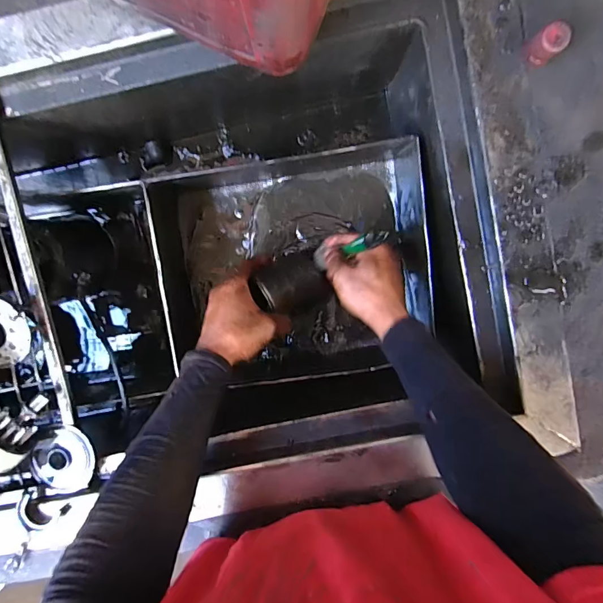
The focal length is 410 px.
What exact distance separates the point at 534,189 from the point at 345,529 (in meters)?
0.358

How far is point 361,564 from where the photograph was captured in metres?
0.300

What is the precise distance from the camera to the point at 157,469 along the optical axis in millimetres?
358

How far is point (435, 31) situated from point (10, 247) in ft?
1.602

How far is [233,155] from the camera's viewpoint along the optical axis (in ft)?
1.935

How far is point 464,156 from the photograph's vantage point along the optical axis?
16.56 inches

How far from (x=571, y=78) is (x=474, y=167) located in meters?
0.108

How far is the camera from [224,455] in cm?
44.9

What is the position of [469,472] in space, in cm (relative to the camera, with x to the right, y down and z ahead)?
(13.9, 14.1, 34.7)

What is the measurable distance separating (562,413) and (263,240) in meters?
0.417

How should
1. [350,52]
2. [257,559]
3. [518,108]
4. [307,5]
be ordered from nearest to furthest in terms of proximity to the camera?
[307,5], [257,559], [518,108], [350,52]

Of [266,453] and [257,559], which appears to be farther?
[266,453]

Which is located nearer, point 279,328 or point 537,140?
point 537,140

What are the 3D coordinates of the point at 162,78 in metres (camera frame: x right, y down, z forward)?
(-0.145, -0.231, 0.417)

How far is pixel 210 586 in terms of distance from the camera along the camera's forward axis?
1.017 feet

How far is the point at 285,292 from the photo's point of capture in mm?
513

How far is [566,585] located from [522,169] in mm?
332

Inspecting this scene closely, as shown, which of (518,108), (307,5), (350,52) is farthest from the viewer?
(350,52)

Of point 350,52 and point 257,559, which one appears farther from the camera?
point 350,52

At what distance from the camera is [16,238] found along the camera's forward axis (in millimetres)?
421

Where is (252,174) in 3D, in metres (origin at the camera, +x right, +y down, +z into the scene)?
(-0.073, -0.182, 0.581)

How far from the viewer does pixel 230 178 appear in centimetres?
58.3

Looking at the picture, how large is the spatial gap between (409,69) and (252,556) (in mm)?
527
